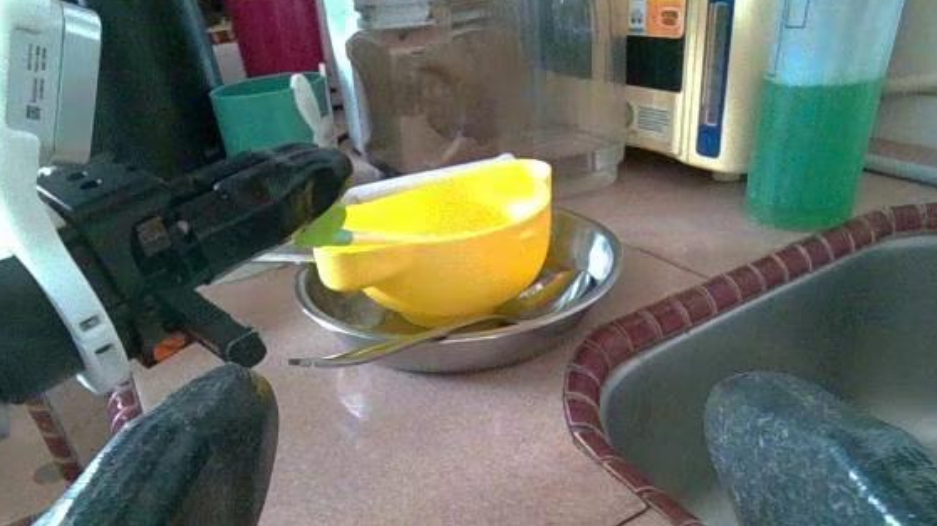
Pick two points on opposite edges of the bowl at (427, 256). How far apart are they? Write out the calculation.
Physical size: about 10.6 cm
Edges: (328, 286), (551, 219)
Apparent size = sqrt((551 - 328)^2 + (286 - 219)^2) = 233 px
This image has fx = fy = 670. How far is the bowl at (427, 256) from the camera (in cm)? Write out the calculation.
Distance from the camera = focal length * physical size / apparent size = 670 * 10.6 / 233 = 30.5 cm
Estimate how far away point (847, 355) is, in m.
0.42
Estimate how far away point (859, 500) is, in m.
0.07
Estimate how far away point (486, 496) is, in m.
0.24
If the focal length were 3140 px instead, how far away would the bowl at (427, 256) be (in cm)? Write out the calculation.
Distance from the camera = focal length * physical size / apparent size = 3140 * 10.6 / 233 = 142.8 cm
